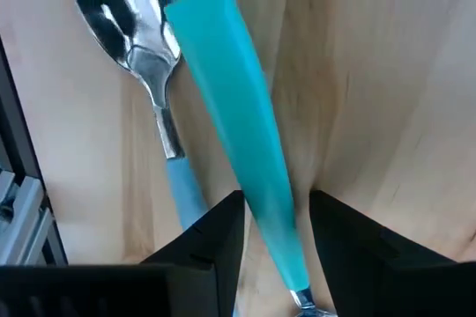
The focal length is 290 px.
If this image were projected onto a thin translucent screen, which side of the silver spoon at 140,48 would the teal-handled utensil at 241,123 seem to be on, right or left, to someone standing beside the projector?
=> Right
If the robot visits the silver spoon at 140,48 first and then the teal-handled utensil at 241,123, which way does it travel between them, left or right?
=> Right
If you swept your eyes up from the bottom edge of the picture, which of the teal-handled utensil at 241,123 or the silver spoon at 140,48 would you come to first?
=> The teal-handled utensil
